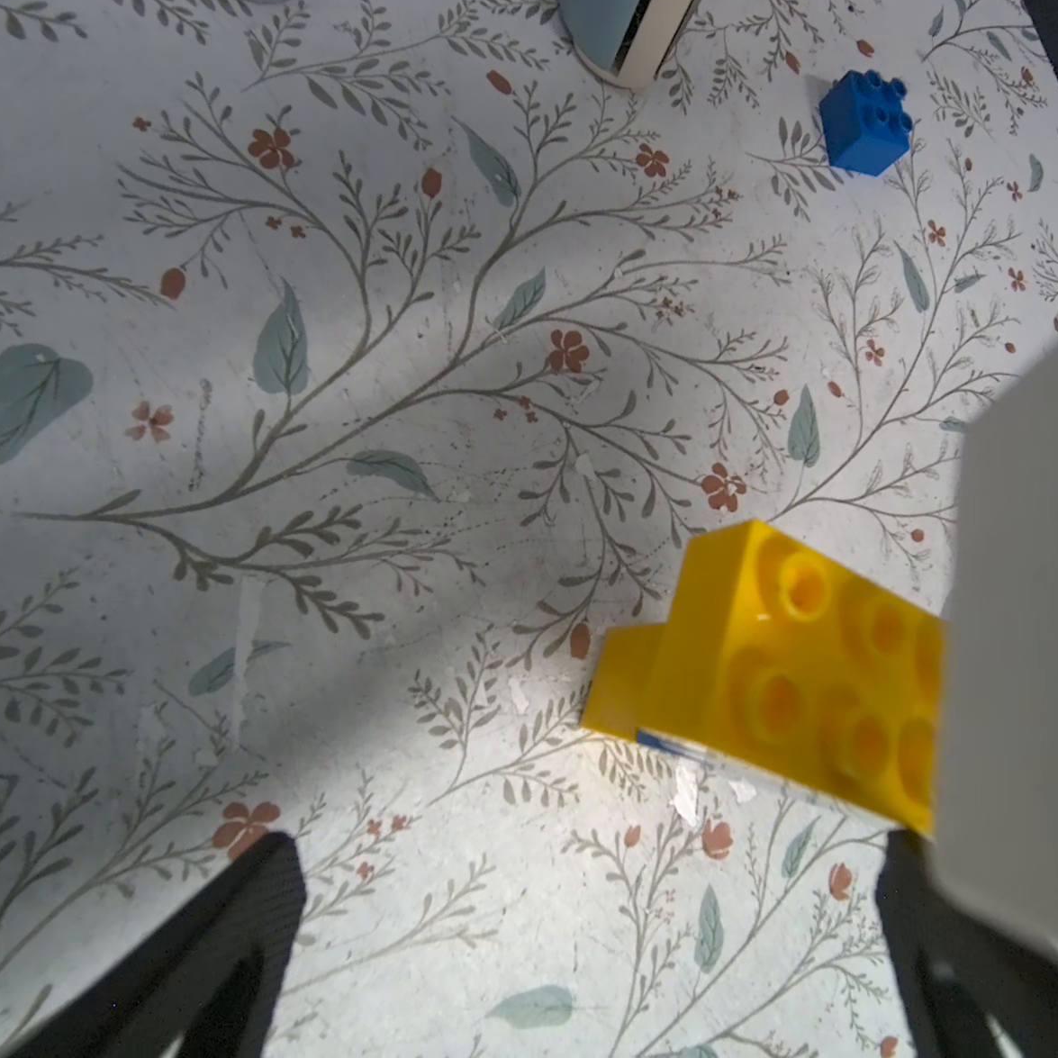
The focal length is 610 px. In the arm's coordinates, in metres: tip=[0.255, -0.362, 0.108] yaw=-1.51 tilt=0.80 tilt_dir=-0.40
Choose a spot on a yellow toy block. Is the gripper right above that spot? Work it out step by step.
Yellow toy block: pixel (787, 669)
Where the gripper would land: (455, 771)
Offset right in the image ≈ 0.020 m
Offset up in the image ≈ 0.027 m
Image right, in the arm's axes = (cos(yaw), sin(yaw)) = (cos(-1.51), sin(-1.51)) = (0.061, -0.998)
Image up, in the arm's axes = (-sin(yaw), cos(yaw)) = (0.998, 0.061)
Move = offset right * image right + offset up * image up = 0.020 * (0.061, -0.998) + 0.027 * (0.998, 0.061) = (0.028, -0.018) m
New position = tip + move = (0.255, -0.362) + (0.028, -0.018) = (0.283, -0.380) m
Distance to move = sqrt(0.028^2 + (-0.018)^2) = 0.033 m
Lined up (within 0.02 m)? 0.033 >= 0.02, so no
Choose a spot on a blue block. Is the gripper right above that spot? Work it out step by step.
Blue block: pixel (865, 122)
Where the gripper would land: (455, 771)
Offset right in the image ≈ 0.167 m
Offset up in the image ≈ 0.249 m
Image right, in the arm's axes = (cos(yaw), sin(yaw)) = (cos(-1.51), sin(-1.51)) = (0.061, -0.998)
Image up, in the arm's axes = (-sin(yaw), cos(yaw)) = (0.998, 0.061)
Move = offset right * image right + offset up * image up = 0.167 * (0.061, -0.998) + 0.249 * (0.998, 0.061) = (0.259, -0.151) m
New position = tip + move = (0.255, -0.362) + (0.259, -0.151) = (0.514, -0.513) m
Distance to move = sqrt(0.259^2 + (-0.151)^2) = 0.300 m
Lined up (within 0.02 m)? 0.300 >= 0.02, so no
